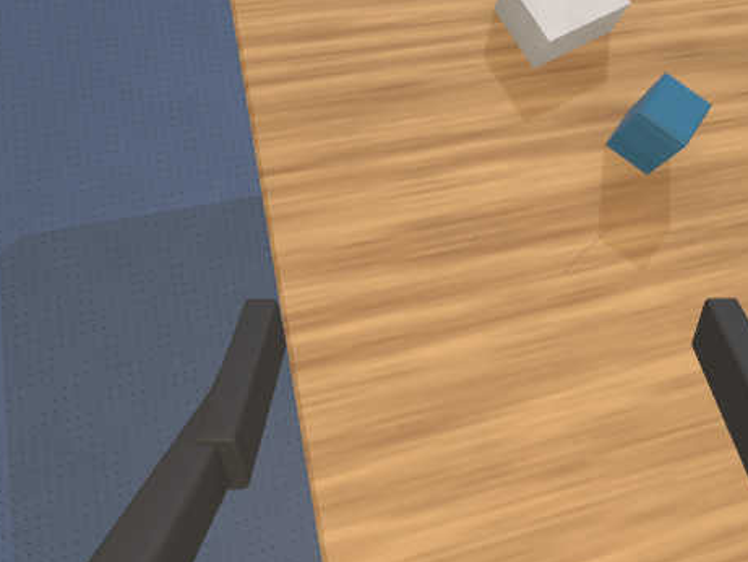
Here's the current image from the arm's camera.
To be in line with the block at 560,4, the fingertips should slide 44 millimeters to the right.
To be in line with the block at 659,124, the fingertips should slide 81 millimeters to the right.
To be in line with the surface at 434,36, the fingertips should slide 14 millimeters to the left.
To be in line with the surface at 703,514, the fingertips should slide 96 millimeters to the right.
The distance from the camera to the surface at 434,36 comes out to 307 millimeters.
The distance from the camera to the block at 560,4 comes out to 294 millimeters.
